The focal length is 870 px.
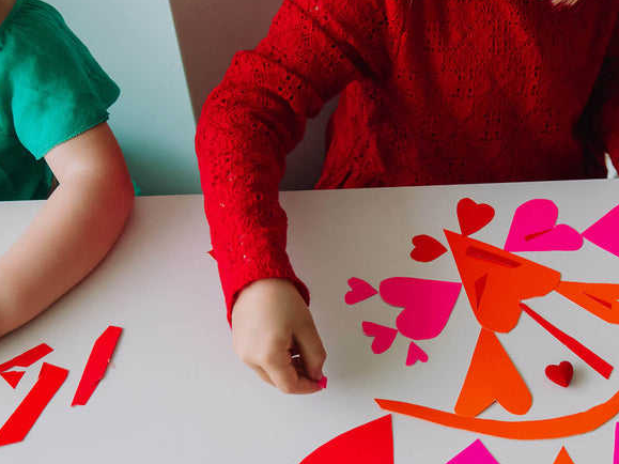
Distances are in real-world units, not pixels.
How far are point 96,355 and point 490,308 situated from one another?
320mm

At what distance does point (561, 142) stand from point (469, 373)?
0.42m

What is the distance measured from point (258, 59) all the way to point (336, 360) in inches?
12.9

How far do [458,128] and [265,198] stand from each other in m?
0.30

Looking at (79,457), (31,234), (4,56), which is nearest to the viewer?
(79,457)

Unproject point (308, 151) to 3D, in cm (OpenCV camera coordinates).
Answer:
(0, -11, 114)

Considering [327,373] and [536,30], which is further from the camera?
[536,30]

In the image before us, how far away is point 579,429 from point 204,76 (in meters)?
0.62

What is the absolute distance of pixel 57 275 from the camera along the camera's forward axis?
77 cm

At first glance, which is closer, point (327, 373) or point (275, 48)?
point (327, 373)

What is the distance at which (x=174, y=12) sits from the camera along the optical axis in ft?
3.19

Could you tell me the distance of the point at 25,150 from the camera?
3.43 ft

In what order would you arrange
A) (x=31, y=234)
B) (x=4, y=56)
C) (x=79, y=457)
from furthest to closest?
(x=4, y=56)
(x=31, y=234)
(x=79, y=457)

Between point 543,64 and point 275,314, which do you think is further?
point 543,64

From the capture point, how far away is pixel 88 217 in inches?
31.8

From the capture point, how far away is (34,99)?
937mm

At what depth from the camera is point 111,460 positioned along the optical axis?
2.17ft

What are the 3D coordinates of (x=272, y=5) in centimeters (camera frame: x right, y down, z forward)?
(-4, -27, 105)

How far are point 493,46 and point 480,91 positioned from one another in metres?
0.05

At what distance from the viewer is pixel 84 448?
67cm

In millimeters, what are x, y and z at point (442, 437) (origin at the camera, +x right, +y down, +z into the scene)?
(99, 152, 640)

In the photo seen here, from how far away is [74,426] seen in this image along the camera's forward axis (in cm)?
69

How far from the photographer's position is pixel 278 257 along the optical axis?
28.5 inches
